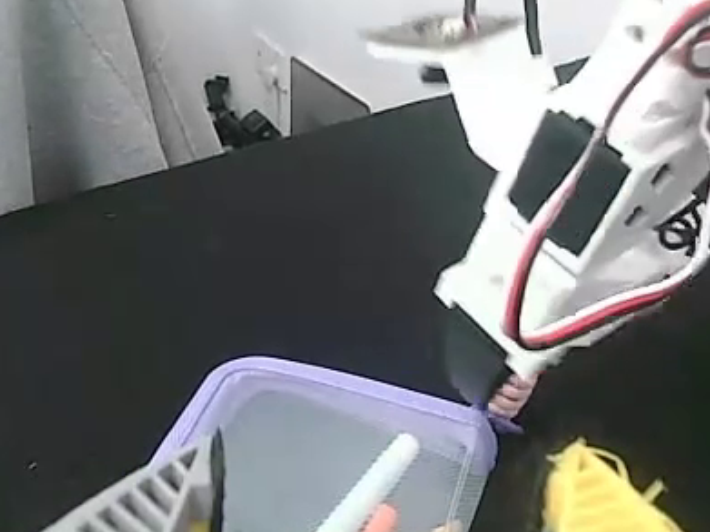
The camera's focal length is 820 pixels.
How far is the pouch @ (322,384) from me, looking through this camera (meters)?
0.381

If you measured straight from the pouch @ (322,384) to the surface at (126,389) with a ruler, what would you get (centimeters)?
9.1

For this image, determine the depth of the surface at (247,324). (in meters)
0.409

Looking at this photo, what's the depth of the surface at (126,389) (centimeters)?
37.7

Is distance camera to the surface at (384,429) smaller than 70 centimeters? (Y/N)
Y

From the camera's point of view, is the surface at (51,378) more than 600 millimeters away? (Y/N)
N

